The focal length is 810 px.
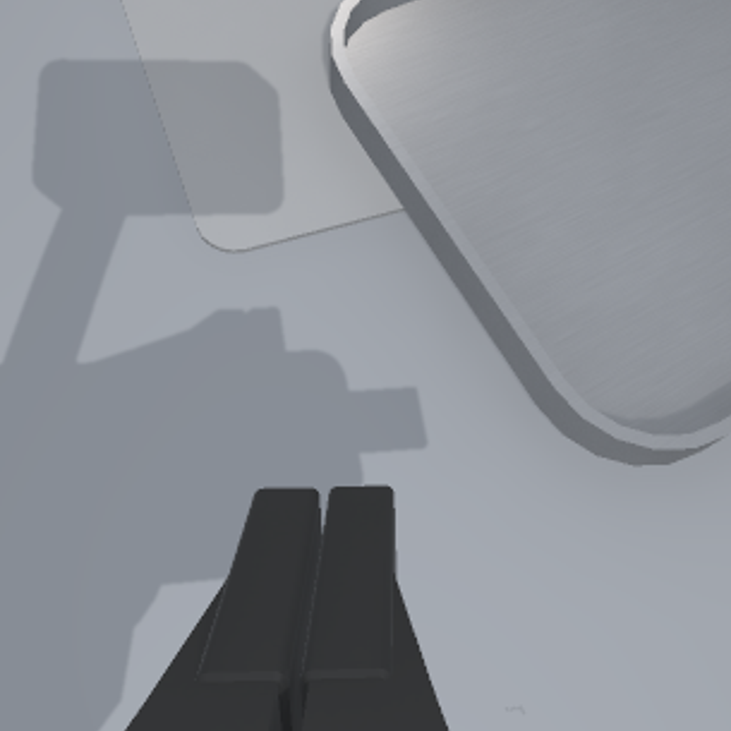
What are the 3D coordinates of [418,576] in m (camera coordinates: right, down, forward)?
(0.013, 0.051, 0.197)

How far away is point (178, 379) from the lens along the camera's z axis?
21.1cm

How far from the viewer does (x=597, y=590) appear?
0.199m

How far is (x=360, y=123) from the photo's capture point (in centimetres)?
23.4

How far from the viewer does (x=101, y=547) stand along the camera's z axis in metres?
0.194

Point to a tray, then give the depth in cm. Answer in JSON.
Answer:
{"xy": [693, 147], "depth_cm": 24.8}

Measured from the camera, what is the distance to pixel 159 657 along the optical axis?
0.186 metres

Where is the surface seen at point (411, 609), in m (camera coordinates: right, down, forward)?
(0.011, 0.058, 0.194)

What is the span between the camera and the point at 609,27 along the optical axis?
0.265m

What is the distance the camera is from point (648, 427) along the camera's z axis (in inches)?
8.30

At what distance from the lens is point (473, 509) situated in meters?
0.204
